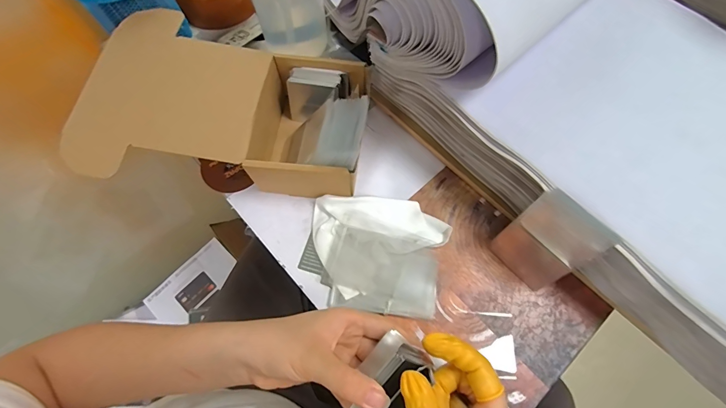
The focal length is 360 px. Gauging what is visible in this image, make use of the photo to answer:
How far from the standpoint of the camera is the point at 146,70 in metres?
0.332

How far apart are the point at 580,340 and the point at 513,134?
188 millimetres

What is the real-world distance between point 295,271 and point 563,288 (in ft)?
0.810

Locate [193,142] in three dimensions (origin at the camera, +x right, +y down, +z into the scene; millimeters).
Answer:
(-150, -55, 318)

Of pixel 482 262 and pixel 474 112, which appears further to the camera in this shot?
pixel 482 262

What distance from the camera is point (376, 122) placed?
394 millimetres

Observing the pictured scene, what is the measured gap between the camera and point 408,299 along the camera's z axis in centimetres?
31.8

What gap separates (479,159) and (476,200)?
0.170ft

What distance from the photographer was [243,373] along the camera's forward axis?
275mm

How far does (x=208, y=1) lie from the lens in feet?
1.397

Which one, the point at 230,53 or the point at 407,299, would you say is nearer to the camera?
the point at 407,299

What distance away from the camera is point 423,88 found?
32.5 cm

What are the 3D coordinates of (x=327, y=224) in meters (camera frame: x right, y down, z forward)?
(-0.034, 0.020, 0.343)

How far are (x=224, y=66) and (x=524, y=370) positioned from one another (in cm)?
38.6

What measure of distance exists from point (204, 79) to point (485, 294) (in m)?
0.328

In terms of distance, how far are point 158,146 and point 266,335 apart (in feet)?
0.622

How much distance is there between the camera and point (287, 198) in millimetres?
363

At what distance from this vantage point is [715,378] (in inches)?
10.66

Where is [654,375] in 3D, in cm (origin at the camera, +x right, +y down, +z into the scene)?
(78.7, 46.4, 97.1)

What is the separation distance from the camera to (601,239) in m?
0.264

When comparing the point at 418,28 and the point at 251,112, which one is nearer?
the point at 418,28

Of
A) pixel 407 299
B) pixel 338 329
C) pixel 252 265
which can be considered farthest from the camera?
pixel 252 265

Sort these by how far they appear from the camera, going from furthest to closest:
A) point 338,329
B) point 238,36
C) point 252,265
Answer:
point 252,265 > point 238,36 > point 338,329
